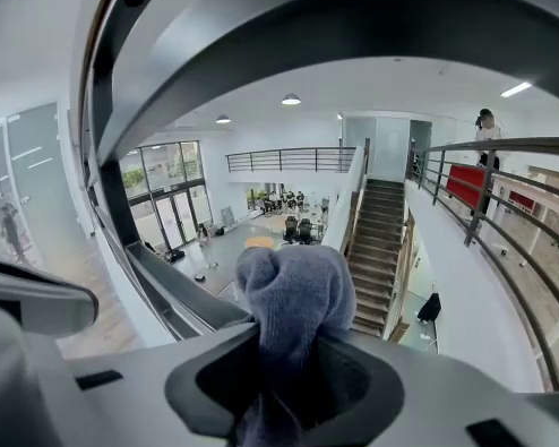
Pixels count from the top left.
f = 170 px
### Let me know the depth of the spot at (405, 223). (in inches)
That's 149.3 inches.

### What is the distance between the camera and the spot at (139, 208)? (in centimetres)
Depth: 558.2 centimetres.

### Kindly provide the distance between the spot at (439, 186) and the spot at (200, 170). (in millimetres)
About 8555 millimetres.

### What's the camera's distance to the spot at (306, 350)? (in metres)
The depth is 0.097 metres.

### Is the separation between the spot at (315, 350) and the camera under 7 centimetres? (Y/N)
N

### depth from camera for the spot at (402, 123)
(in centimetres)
Estimated at 543.3 centimetres.

